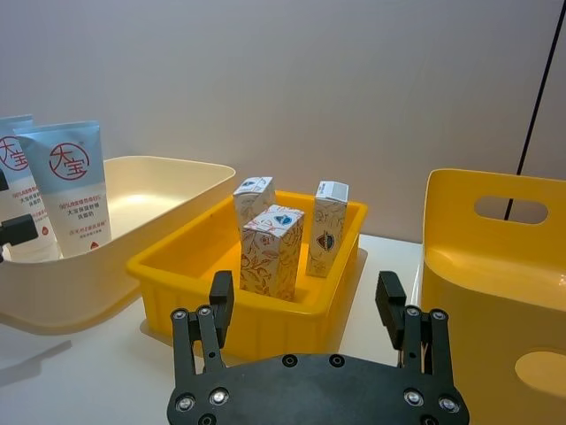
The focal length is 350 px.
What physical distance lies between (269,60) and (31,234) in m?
0.37

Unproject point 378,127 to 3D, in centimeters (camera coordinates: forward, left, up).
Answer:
(47.3, -12.8, 11.7)

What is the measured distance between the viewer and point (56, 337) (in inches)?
12.32

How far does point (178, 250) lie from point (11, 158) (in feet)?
0.70

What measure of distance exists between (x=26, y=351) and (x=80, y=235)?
120mm

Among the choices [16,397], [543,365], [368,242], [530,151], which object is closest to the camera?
[16,397]

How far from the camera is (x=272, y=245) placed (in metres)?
0.29

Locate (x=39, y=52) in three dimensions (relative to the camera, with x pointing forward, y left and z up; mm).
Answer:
(649, 462, 302)

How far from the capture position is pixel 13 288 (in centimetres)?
29.7

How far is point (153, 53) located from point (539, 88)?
1.780 ft

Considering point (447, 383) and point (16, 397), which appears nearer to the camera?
point (447, 383)

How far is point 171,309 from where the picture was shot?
0.29 m

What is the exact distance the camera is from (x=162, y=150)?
0.62m

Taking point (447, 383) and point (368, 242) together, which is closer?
point (447, 383)

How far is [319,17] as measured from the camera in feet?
1.48

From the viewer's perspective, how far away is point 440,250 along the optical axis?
471 mm

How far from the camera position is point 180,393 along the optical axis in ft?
0.36

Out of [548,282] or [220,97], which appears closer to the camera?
[548,282]

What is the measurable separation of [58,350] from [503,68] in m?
0.54

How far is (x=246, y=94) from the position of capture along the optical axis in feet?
1.72

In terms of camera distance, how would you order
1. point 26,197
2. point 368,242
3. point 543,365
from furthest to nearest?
point 368,242 > point 26,197 > point 543,365

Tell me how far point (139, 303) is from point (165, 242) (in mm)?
76

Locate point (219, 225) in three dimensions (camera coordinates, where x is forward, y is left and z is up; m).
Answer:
(0.432, 0.080, -0.016)
